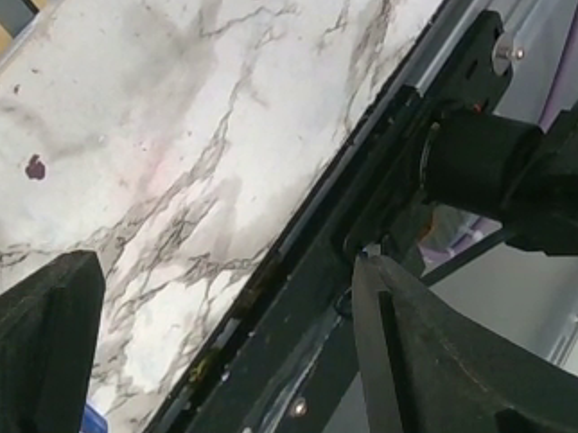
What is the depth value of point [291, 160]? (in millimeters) Close to 362 mm.
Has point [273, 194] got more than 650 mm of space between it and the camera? No
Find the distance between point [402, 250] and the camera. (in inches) It's 18.3 in away.
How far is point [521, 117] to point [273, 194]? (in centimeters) Roughly 29.1 cm.
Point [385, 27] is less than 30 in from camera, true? Yes
